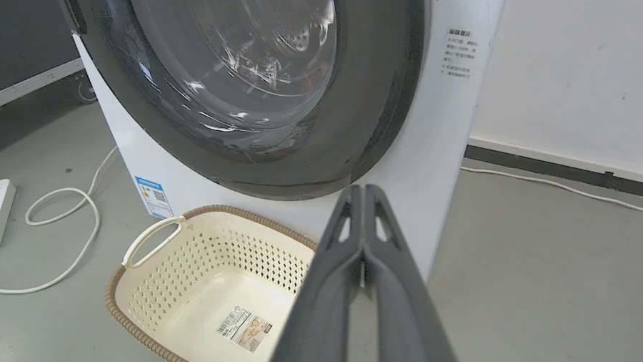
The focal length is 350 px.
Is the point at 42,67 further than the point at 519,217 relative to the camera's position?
Yes

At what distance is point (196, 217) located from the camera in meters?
0.64

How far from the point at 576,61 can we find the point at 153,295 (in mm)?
977

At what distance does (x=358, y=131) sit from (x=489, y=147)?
680 mm

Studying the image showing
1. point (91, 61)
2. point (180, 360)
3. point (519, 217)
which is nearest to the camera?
point (180, 360)

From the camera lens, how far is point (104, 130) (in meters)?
1.18

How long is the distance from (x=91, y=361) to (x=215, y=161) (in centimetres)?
39.4

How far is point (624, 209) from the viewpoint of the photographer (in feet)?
2.62

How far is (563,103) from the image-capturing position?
30.92 inches

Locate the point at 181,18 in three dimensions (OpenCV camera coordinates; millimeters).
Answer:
(-194, -226, 499)

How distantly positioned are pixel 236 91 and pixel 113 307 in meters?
0.34

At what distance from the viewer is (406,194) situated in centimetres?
46.8

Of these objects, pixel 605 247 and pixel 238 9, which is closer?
pixel 238 9

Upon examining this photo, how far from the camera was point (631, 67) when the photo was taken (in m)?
0.69

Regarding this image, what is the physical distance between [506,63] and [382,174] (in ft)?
1.83

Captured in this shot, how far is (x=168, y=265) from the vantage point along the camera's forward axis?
0.62 m

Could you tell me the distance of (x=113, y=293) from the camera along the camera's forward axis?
516 mm

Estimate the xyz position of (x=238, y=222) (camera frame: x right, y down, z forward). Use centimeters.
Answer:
(-14.8, 7.4, 64.2)

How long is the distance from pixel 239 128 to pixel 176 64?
135 mm

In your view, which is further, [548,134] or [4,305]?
[548,134]

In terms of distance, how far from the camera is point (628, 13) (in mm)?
636

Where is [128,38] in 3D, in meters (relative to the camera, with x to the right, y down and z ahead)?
(-0.265, -0.197, 0.498)

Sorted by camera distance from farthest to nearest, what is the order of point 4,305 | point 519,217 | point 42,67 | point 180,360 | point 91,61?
point 42,67 > point 519,217 > point 4,305 > point 91,61 > point 180,360
